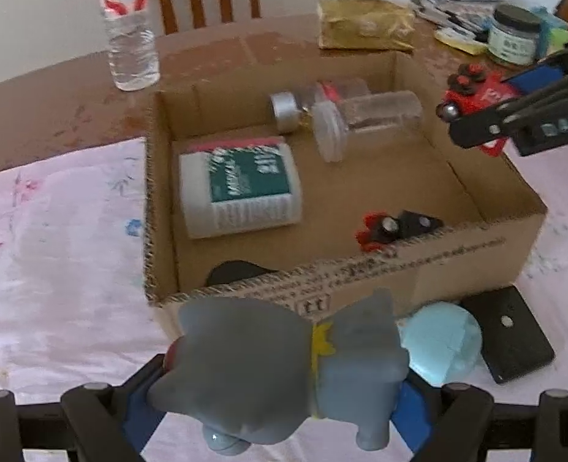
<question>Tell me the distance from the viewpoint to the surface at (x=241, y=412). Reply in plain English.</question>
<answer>The depth is 10.9 cm.</answer>
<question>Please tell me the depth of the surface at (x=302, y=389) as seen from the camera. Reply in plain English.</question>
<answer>Roughly 11.8 cm.</answer>
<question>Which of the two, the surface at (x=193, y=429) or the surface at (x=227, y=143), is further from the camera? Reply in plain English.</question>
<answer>It would be the surface at (x=227, y=143).</answer>
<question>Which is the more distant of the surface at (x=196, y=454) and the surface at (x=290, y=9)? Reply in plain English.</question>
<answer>The surface at (x=290, y=9), by depth.</answer>
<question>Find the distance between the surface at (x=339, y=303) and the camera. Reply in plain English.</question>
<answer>Approximately 26.4 cm.</answer>
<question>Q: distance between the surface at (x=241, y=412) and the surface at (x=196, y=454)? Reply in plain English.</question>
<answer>Around 16.3 cm.</answer>
